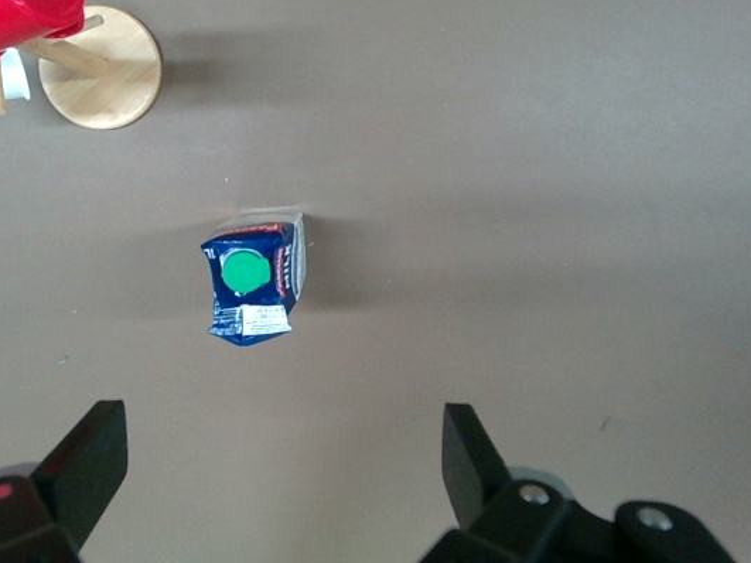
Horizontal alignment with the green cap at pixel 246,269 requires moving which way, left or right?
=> left
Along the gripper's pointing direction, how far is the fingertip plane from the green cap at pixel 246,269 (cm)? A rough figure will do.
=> 24 cm
